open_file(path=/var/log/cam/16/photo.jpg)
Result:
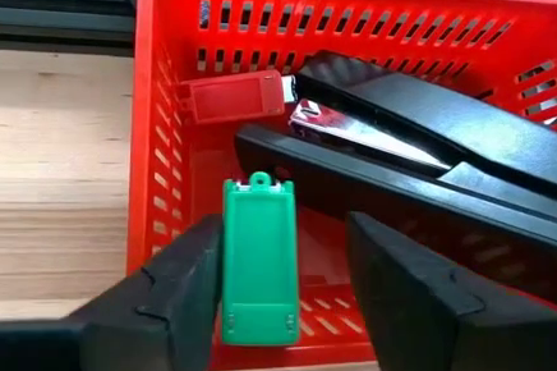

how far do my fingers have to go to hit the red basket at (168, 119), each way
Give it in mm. 37 mm left, 21 mm up and 33 mm forward.
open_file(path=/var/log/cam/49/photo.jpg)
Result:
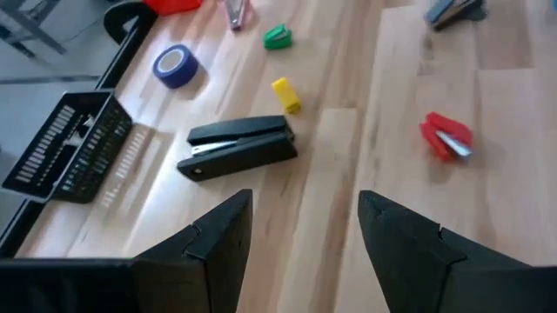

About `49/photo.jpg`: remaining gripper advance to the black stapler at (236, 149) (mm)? Approx. 161 mm.
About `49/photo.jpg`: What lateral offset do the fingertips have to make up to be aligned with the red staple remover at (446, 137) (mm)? 123 mm right.
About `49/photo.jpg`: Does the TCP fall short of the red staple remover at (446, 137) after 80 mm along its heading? Yes.
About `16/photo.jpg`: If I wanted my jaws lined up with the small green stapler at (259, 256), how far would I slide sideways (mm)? 9 mm left.
